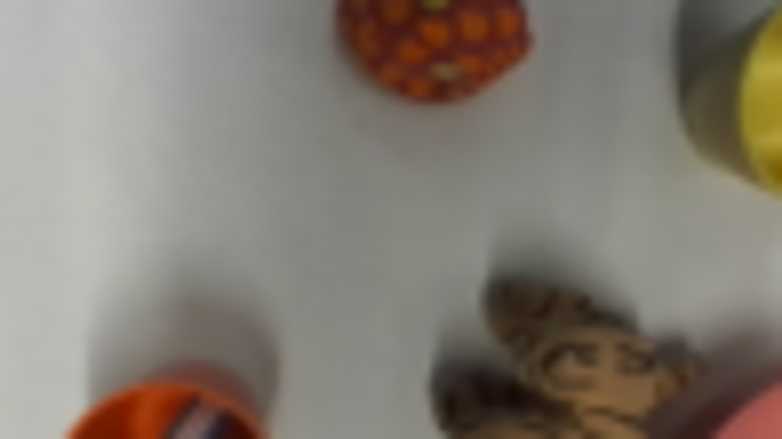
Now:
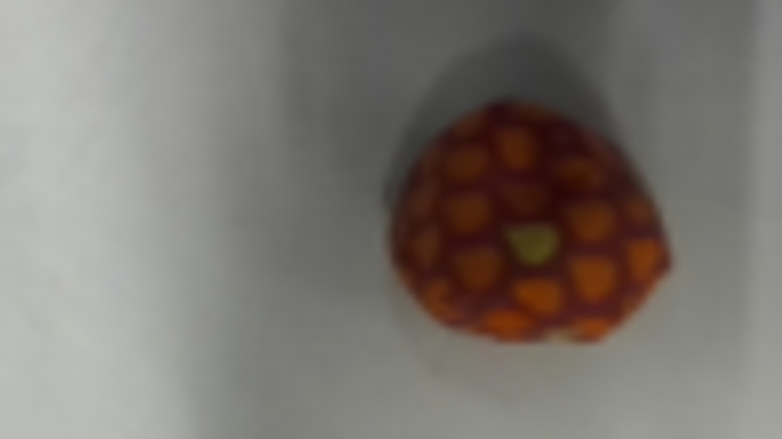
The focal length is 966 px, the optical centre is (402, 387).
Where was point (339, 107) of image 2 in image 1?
out of view
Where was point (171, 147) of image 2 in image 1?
out of view
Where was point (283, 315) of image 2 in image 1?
[250, 65]
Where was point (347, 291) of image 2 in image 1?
[298, 53]
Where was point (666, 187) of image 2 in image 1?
[532, 8]
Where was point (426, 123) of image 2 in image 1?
out of view
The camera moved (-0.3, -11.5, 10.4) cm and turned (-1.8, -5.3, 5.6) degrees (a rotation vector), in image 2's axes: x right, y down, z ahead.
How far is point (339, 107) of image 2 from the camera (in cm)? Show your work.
Match in image 1: out of view, so can't triangulate
Depth by eye: about 26.9 cm
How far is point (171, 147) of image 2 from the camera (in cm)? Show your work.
Match in image 1: out of view, so can't triangulate
Depth by eye: about 27.0 cm
